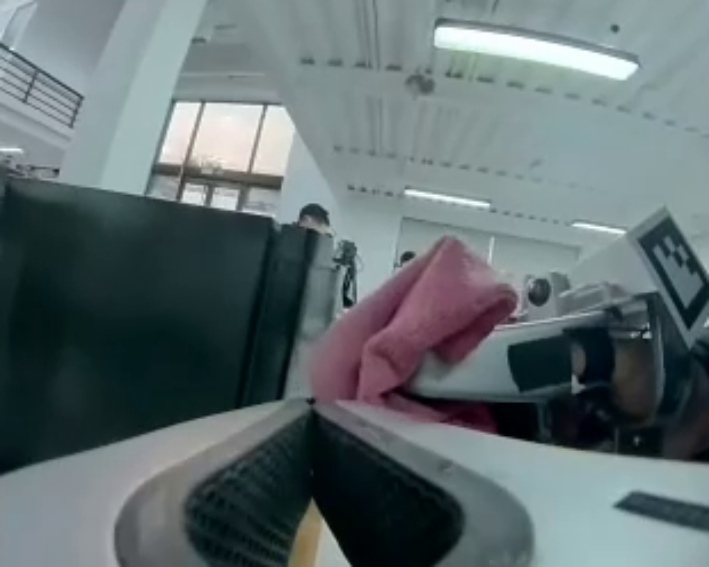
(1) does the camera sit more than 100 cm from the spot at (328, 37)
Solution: yes
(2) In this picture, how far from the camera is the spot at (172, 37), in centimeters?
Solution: about 103.4 cm
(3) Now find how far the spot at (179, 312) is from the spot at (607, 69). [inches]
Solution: about 94.8 in
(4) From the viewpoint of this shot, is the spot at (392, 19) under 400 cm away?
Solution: yes
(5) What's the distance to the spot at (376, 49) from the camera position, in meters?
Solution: about 2.295 m
